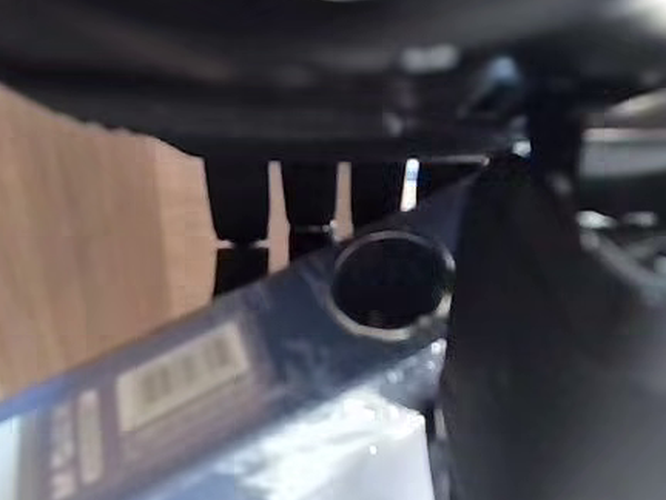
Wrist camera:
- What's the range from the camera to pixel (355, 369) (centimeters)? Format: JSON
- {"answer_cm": 7.9}
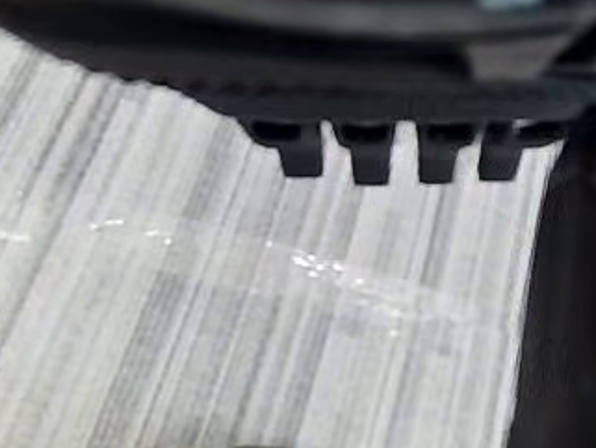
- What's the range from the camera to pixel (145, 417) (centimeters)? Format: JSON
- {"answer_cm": 55.2}
